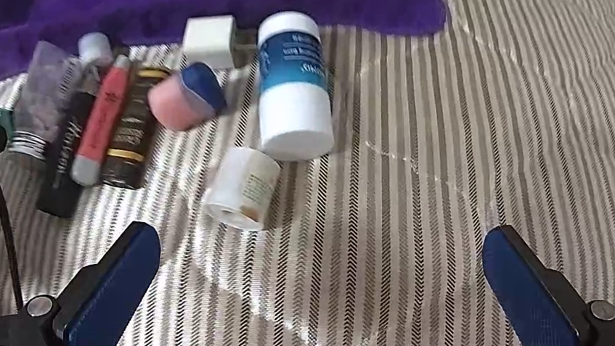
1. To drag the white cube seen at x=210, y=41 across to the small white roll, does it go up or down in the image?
down
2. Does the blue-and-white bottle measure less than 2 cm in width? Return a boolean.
False
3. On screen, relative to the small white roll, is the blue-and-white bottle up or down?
up
